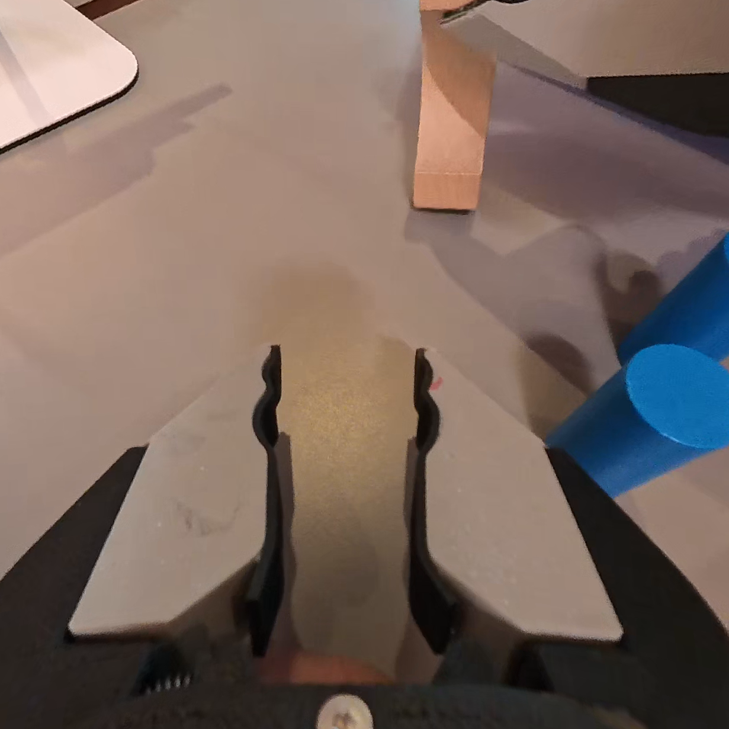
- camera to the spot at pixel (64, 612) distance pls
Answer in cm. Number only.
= 6.1
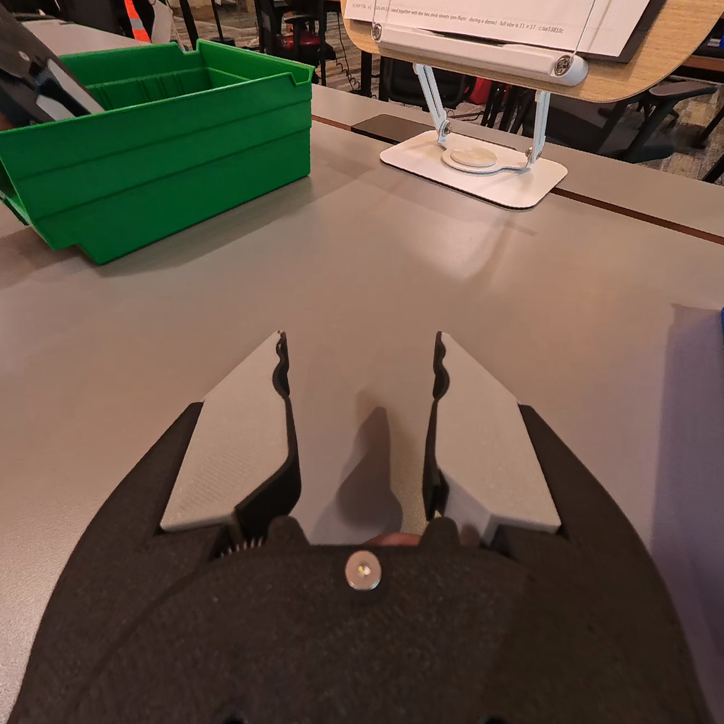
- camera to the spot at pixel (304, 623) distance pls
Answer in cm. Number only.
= 4.4
